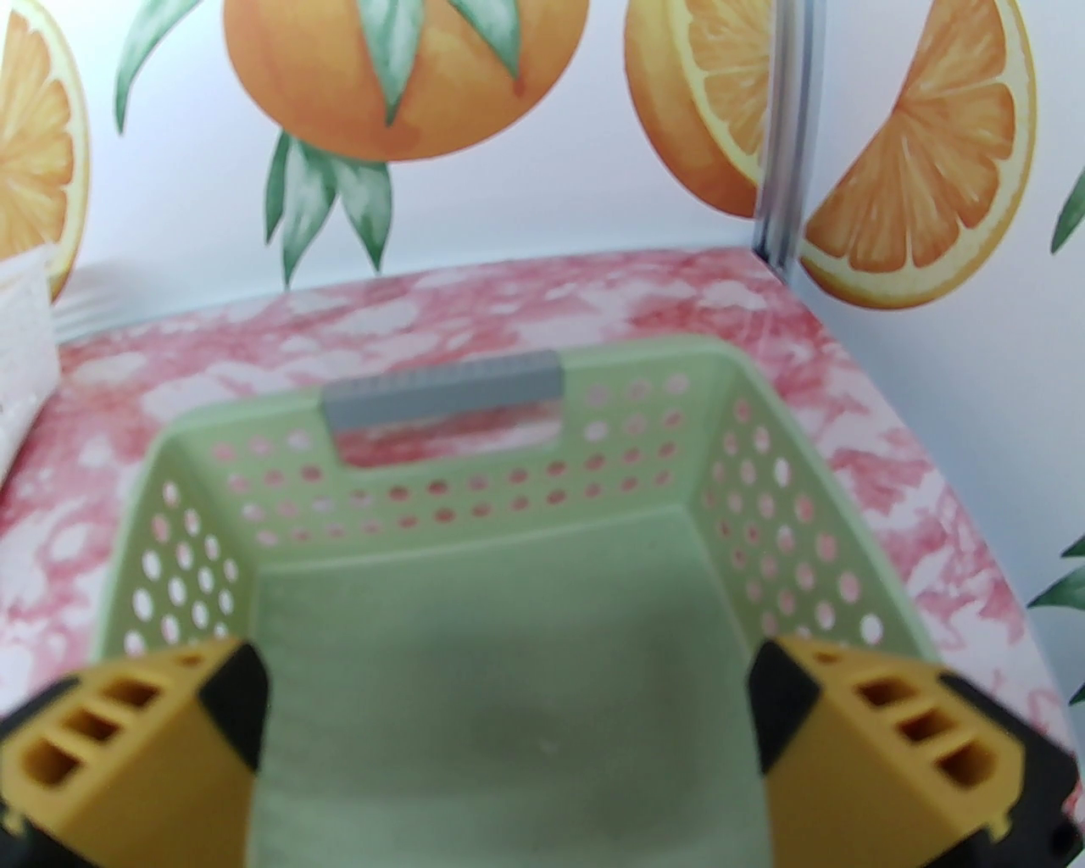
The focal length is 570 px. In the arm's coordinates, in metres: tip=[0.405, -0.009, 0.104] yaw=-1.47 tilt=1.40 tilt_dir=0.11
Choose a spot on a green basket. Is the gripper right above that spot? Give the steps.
Green basket: at (506, 649)
Spot straight below the gripper: (529, 798)
Offset right in the image ~ -0.007 m
Offset up in the image ~ 0.057 m
Image right, in the arm's axes = (cos(yaw), sin(yaw)) = (cos(-1.47), sin(-1.47)) = (0.101, -0.995)
Image up, in the arm's axes = (-sin(yaw), cos(yaw)) = (0.995, 0.101)
Move = offset right * image right + offset up * image up = -0.007 * (0.101, -0.995) + 0.057 * (0.995, 0.101) = (0.056, 0.013) m
Target = tip + move = (0.405, -0.009) + (0.056, 0.013) = (0.461, 0.004) m
Distance to move = sqrt(0.056**2 + 0.013**2) = 0.057 m
Lined up (within 0.02 m)? 0.057 >= 0.02, so no
